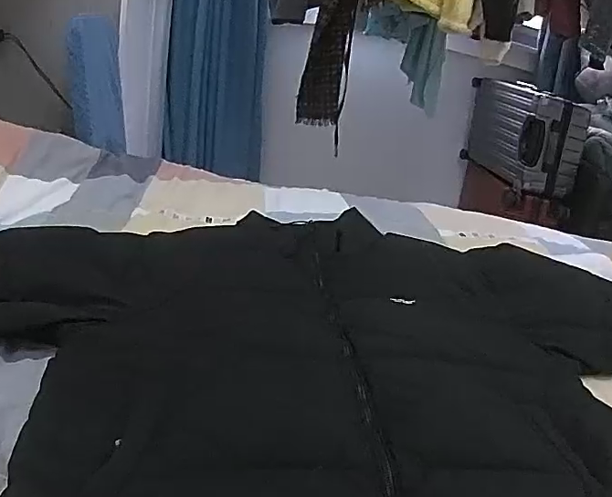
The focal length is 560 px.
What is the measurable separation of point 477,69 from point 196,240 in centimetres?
213.7

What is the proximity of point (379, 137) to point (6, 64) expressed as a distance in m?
1.654

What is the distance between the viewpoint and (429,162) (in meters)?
2.664

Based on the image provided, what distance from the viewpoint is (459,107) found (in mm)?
2560

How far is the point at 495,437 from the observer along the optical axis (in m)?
0.452

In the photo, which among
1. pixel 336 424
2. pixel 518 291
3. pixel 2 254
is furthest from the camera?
pixel 518 291

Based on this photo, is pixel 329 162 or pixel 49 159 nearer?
pixel 49 159

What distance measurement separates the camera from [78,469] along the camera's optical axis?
36.9 cm

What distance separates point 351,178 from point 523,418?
7.358ft

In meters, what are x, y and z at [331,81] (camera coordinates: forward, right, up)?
(1.688, 0.081, 0.521)

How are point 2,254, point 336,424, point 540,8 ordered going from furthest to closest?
point 540,8, point 2,254, point 336,424

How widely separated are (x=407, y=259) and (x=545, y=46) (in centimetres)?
204.8

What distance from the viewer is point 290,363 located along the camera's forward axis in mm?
532

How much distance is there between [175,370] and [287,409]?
119 mm

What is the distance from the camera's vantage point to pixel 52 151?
111.8 cm

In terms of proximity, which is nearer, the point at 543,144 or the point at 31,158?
the point at 31,158

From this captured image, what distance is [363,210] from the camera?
44.11 inches

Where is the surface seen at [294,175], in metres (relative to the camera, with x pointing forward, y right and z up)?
(2.662, -0.051, 0.349)

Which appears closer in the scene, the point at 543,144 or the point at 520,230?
the point at 520,230

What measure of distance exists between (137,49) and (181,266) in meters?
1.330

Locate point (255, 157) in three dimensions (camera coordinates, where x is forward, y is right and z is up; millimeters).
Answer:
(2535, -223, 420)

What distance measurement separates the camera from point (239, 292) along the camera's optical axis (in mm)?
672

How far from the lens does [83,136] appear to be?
1.279 metres
